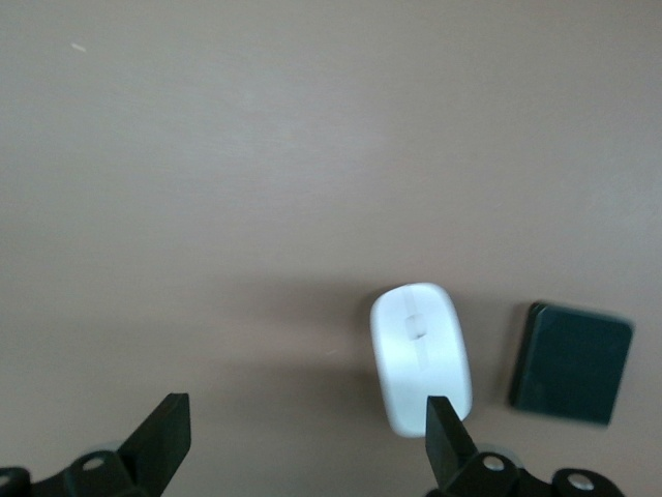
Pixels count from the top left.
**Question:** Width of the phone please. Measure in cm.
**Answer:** 7.7 cm

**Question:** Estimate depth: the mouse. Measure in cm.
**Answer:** 27.6 cm

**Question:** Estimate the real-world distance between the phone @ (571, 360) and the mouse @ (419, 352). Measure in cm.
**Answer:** 11.6 cm

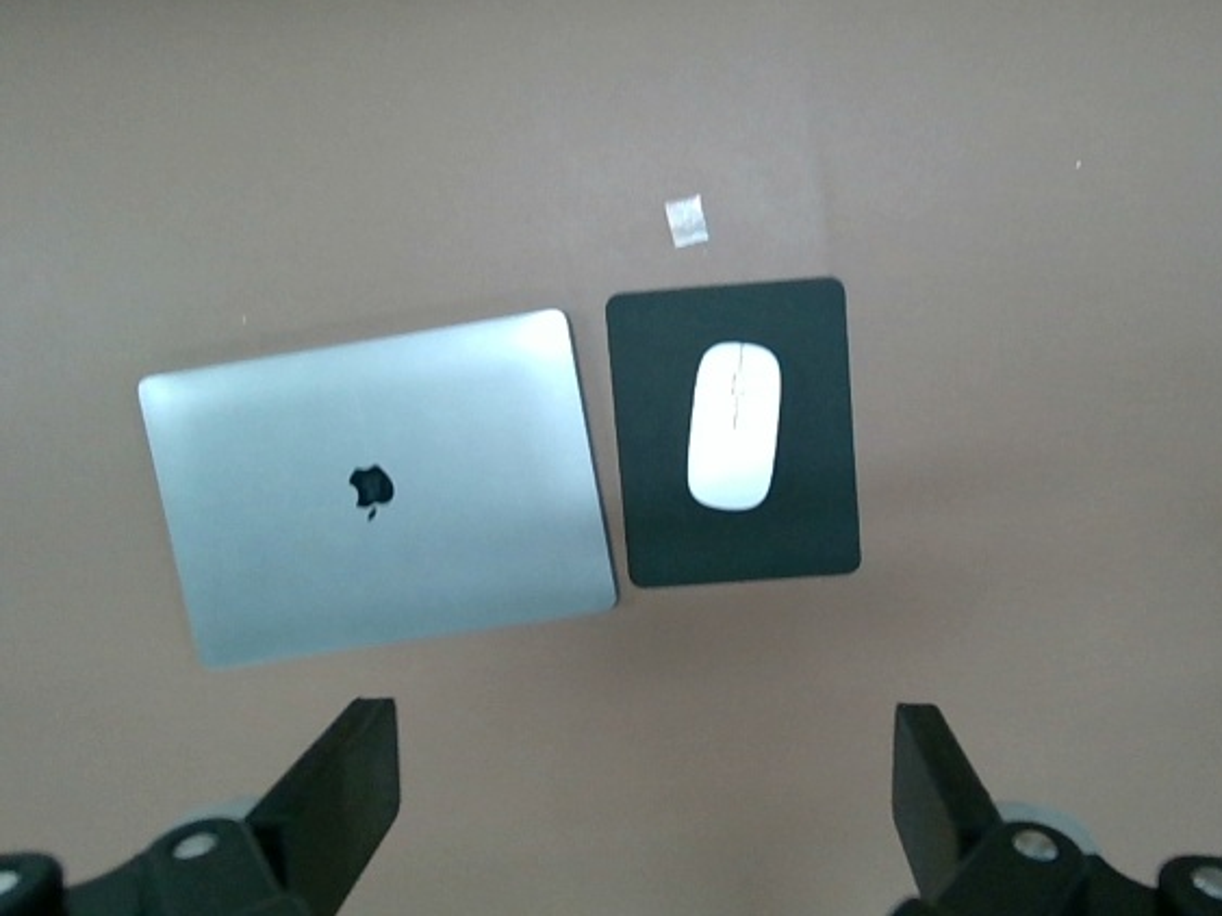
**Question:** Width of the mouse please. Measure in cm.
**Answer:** 5.9 cm

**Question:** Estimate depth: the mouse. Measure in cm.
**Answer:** 57.6 cm

